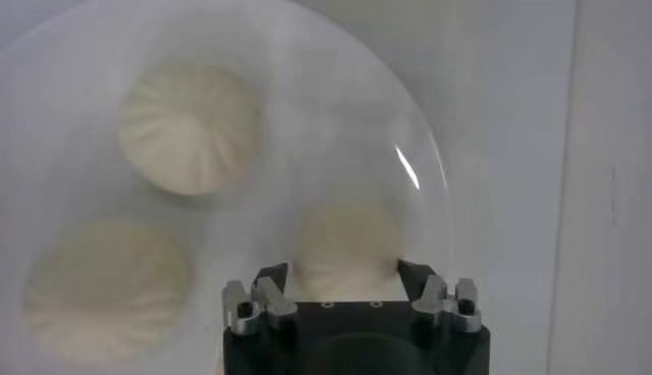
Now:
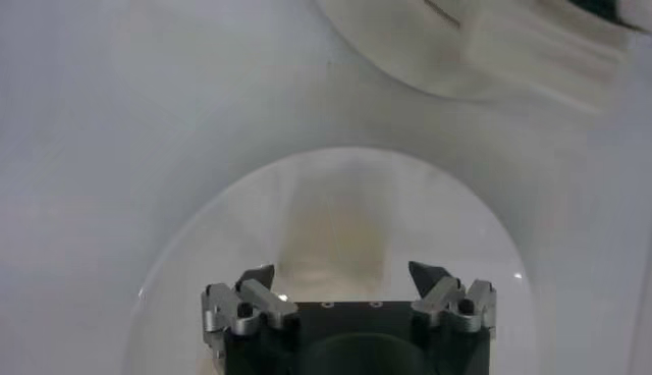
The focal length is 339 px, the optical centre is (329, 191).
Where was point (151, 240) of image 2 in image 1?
out of view
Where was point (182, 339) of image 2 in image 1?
[8, 237]
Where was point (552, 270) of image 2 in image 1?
[466, 133]
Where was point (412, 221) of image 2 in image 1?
[289, 78]
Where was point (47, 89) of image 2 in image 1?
out of view
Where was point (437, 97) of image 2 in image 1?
out of view
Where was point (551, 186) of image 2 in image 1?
[455, 41]
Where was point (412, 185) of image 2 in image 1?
[278, 31]
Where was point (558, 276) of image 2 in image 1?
[474, 140]
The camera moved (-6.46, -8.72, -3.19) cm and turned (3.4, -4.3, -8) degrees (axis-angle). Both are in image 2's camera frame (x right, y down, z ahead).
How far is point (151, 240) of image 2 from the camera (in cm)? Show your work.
Match in image 1: out of view, so can't triangulate
Depth ≈ 23.5 cm
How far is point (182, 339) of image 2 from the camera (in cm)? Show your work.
Match in image 1: (8, 237)
Lens distortion: small
Corrected for the turn = (8, 237) rotated by (-3.4, 4.3, 8) degrees = (47, 213)
Shift in x = 47 - 182 = -135 px
Pixels from centre = 47 - 329 = -282 px
Depth = (focal length · move right - pixels from centre · move ahead) / shift = (339 · (-6.46) - (-282) · (-3.19)) / (-135) = (-2189.94 - 899.58) / (-135) = -3089.52 / (-135) = 22.9 cm
